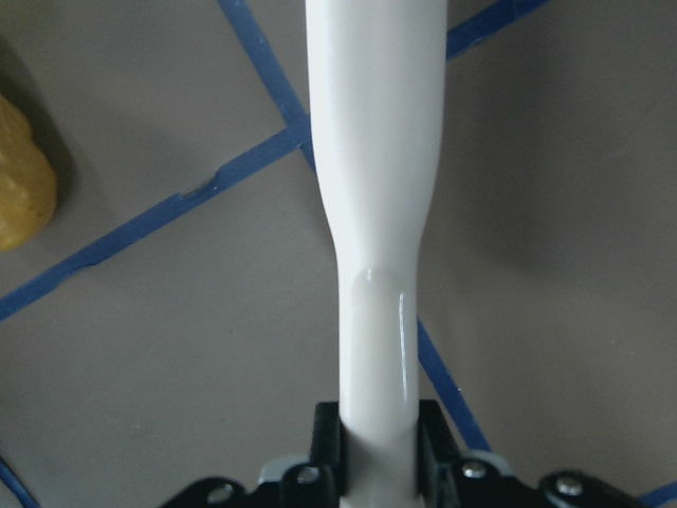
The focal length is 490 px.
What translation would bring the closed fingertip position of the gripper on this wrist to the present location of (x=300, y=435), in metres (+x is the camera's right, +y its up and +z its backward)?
(-0.033, -0.034, -0.088)

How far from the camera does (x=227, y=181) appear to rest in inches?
8.59

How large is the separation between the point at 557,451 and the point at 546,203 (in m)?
0.123

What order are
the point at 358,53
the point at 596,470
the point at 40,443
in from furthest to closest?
the point at 40,443 → the point at 596,470 → the point at 358,53

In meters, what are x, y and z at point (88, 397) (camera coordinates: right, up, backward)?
(-0.133, -0.076, -0.252)

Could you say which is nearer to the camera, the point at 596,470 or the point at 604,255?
the point at 604,255

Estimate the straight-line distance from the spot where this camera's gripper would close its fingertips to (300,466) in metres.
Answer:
0.051

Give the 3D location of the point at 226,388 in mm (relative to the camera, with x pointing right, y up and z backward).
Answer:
(-59, -69, -245)

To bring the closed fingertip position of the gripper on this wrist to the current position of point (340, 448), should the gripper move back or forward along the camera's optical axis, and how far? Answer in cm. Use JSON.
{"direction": "back", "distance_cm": 2.7}

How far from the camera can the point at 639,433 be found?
0.233 metres

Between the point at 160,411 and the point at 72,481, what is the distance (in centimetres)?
7.2

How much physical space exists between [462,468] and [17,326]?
0.761 feet

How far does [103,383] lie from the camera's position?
24.9cm

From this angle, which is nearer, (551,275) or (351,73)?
(351,73)

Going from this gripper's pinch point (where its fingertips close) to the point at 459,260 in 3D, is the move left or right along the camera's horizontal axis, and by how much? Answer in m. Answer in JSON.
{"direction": "right", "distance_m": 0.041}

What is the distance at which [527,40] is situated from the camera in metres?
0.195

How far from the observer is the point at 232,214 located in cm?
22.2

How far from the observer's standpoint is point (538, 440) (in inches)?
9.39

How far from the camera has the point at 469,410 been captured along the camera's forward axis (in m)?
0.238

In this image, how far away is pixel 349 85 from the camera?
14.4cm

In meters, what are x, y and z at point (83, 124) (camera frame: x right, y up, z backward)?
(-0.116, 0.056, -0.216)

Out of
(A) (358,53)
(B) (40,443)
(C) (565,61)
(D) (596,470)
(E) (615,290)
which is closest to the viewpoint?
(A) (358,53)

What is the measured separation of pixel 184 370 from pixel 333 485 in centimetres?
15.1

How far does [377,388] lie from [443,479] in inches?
1.23

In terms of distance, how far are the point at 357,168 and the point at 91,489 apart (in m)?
0.243

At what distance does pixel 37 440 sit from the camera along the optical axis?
0.857ft

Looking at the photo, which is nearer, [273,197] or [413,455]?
[413,455]
